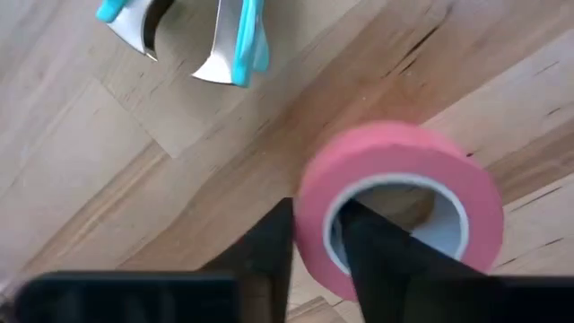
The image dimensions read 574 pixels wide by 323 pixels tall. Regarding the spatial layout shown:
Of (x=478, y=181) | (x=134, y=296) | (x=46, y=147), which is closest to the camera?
(x=134, y=296)

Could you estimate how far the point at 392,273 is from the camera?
0.198 feet

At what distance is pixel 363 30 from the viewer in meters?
0.090

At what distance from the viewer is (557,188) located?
0.101 meters

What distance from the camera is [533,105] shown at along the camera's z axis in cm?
9.2

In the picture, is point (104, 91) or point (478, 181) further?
point (104, 91)

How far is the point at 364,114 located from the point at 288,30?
0.038 meters

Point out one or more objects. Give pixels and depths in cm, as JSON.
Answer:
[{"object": "blue staple remover", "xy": [244, 43], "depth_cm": 7.8}, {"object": "pink tape roll", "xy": [400, 202], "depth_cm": 10.8}]

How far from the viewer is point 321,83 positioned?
0.323 feet

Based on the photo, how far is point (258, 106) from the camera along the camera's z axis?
10.4 cm

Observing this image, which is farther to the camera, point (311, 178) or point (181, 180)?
point (181, 180)

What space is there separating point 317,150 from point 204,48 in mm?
53

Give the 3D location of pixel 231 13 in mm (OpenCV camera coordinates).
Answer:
(-15, -40, 77)

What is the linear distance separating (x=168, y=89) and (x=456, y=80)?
99 mm

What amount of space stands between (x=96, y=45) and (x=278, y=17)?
6.7 cm

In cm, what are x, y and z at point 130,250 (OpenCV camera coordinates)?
(-7.8, 4.2, 14.1)

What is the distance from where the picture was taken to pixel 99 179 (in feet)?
0.416

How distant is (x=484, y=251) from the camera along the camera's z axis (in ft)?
0.292
